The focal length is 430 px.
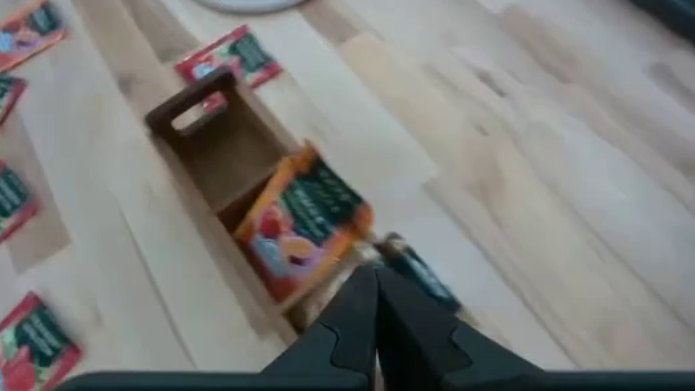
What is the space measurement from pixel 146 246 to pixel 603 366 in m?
0.317

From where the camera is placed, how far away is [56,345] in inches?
11.22

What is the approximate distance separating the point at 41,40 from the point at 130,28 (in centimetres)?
8.9

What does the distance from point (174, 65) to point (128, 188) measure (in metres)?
0.122

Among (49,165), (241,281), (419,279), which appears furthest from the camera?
(49,165)

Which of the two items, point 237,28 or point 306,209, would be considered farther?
point 237,28

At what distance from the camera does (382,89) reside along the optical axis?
0.358 m

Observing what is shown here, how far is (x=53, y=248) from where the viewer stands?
32.0 cm

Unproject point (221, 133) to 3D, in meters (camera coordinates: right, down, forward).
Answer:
(-0.099, -0.048, 0.335)

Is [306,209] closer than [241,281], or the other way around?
[306,209]

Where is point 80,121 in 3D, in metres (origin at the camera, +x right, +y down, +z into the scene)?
(-0.233, -0.064, 0.369)

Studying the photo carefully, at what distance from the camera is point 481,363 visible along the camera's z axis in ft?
0.199

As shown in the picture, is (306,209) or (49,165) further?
(49,165)

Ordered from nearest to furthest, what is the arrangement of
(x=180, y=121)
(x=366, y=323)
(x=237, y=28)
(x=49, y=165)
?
(x=366, y=323), (x=180, y=121), (x=49, y=165), (x=237, y=28)

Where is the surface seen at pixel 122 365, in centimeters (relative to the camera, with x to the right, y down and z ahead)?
(-15.1, 11.4, 28.1)

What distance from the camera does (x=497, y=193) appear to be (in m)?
0.314

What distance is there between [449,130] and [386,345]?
10.69 inches

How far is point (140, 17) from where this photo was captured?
1.361 ft

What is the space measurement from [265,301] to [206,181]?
119 millimetres

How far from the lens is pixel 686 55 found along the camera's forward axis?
349mm

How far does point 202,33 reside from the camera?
39.9 cm

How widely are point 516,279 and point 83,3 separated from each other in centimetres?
47.5

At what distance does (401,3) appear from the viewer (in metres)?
0.395
